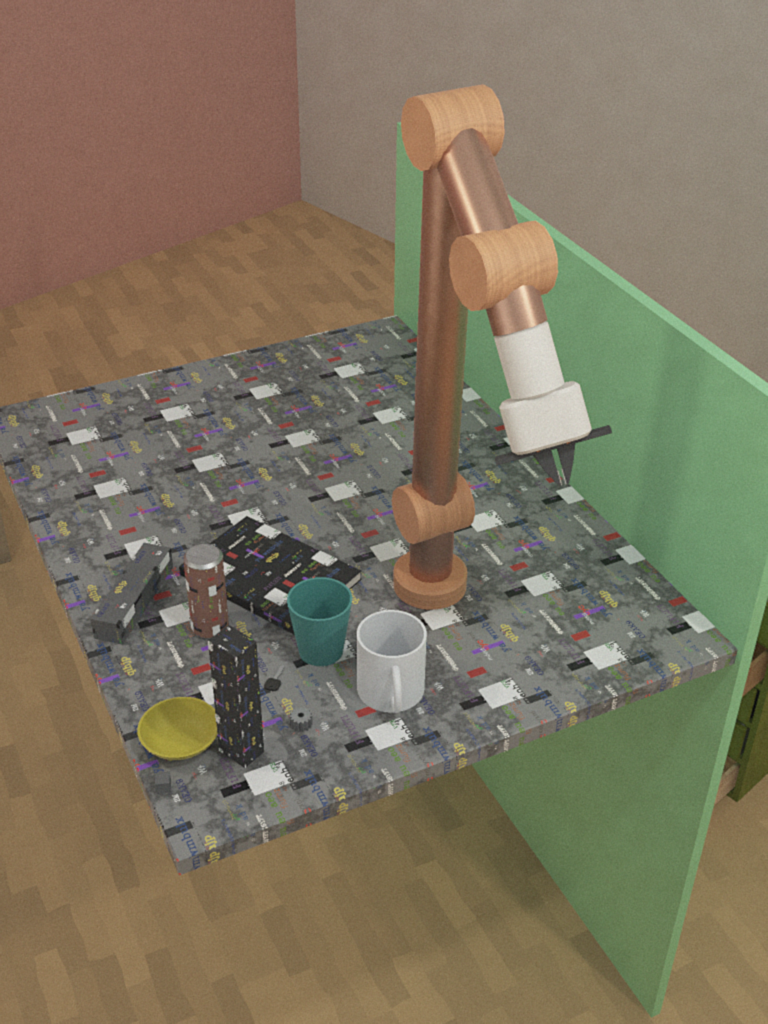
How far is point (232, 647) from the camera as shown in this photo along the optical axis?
1.478 metres

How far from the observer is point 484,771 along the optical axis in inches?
107.65

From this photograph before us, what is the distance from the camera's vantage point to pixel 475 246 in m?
1.330

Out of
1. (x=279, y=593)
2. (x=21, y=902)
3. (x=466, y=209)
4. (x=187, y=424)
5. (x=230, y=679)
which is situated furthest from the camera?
(x=21, y=902)

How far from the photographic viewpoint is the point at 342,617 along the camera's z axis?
1.675 meters

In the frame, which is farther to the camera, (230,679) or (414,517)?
(414,517)

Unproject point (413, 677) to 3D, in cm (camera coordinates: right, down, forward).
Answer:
(3.8, 21.4, 163.7)

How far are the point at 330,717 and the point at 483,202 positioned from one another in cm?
69.1

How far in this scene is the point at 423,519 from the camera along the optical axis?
172.2cm

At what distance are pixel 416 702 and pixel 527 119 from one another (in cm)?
291.7

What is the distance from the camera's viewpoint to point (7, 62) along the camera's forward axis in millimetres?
4025

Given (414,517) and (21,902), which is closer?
(414,517)

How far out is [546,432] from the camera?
1.392 metres

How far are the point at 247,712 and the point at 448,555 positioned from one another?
41.1 cm

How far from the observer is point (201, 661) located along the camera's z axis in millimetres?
1734

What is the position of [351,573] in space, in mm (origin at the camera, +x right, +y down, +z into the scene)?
(-48, 90, 1859)

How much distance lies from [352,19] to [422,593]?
10.858 feet
